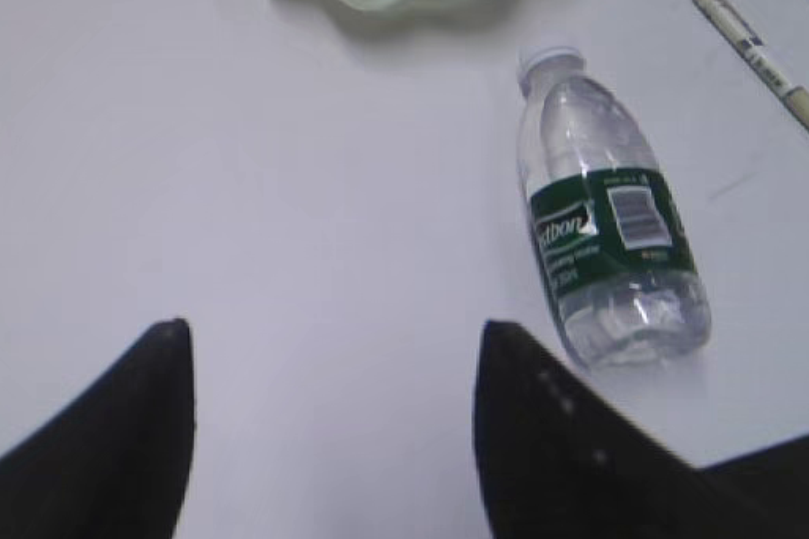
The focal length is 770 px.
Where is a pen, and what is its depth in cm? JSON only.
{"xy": [721, 14], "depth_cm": 45.4}
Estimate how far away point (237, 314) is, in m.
0.379
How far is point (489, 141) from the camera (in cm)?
42.3
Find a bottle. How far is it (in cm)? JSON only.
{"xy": [623, 287], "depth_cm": 32.4}
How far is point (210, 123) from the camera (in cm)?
43.8
